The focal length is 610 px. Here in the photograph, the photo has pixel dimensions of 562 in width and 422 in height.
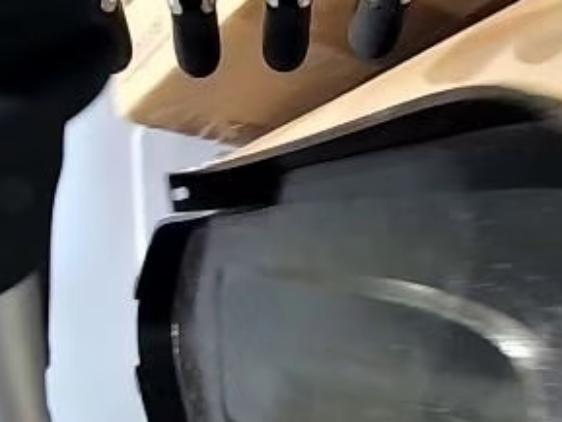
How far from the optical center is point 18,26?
5.7 cm

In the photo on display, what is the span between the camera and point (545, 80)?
0.201 m

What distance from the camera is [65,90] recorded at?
0.065 metres

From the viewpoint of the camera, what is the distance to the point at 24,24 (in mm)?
57

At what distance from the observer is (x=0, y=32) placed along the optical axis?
0.056m

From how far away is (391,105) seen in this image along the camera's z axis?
0.680ft

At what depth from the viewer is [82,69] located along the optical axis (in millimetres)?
65
